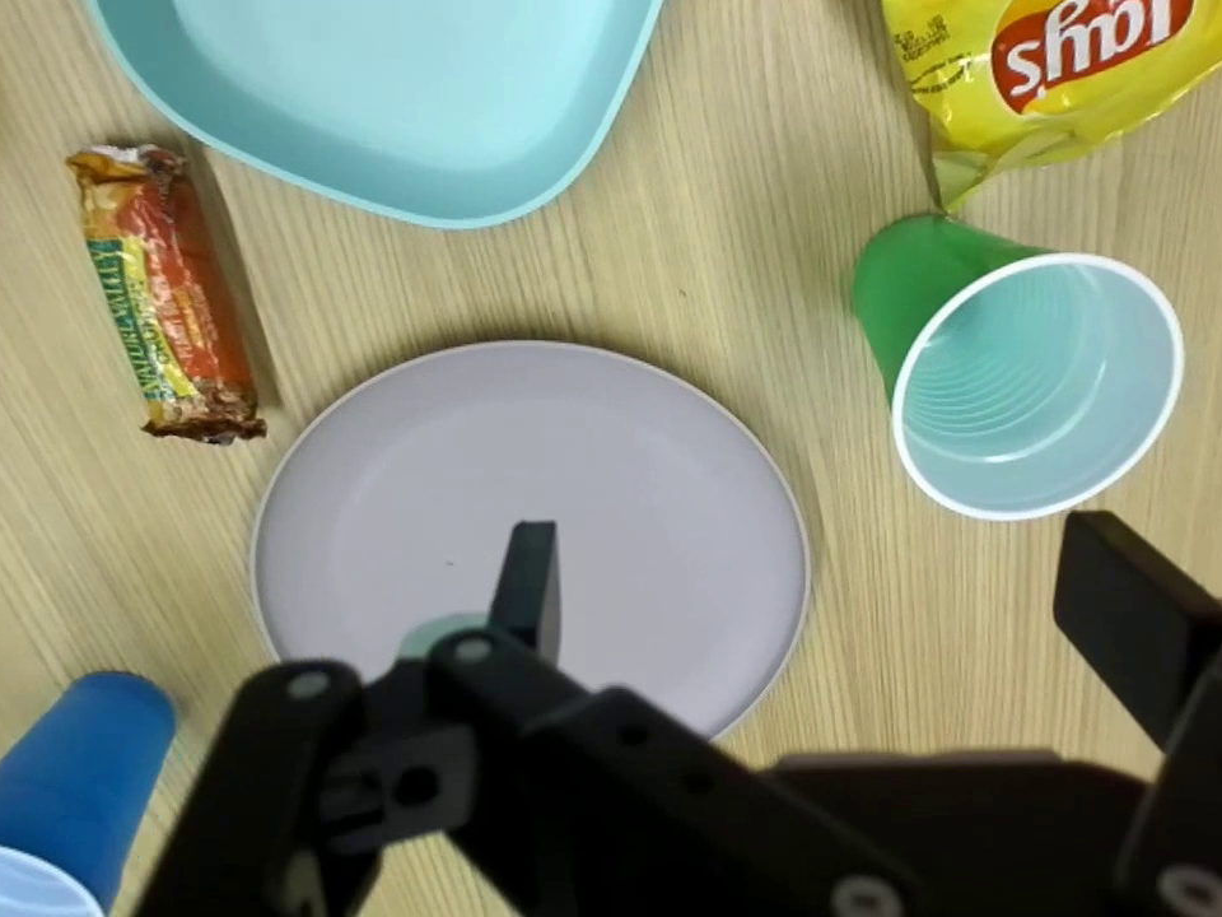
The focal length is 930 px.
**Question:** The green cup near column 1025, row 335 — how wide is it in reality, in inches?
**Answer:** roughly 4 inches

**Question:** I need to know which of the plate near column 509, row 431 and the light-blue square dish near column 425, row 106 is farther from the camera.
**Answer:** the plate

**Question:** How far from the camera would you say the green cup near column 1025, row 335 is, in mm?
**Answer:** roughly 367 millimeters

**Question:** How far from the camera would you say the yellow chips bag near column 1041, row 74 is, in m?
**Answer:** roughly 0.33 meters

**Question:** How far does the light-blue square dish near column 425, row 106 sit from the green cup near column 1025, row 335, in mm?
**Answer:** roughly 249 millimeters

